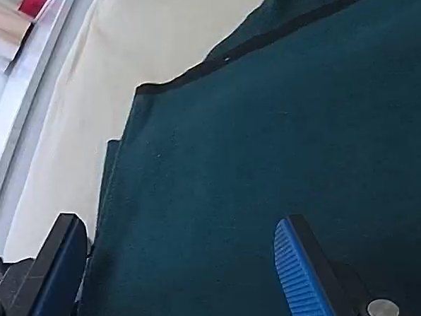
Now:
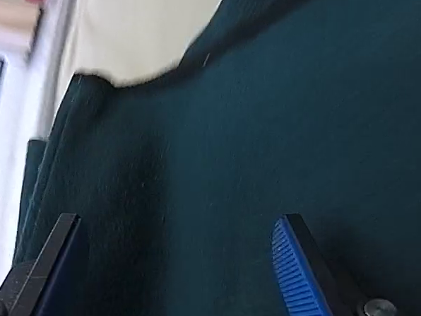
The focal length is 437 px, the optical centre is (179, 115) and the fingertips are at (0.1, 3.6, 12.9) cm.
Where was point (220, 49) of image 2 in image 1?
[239, 53]
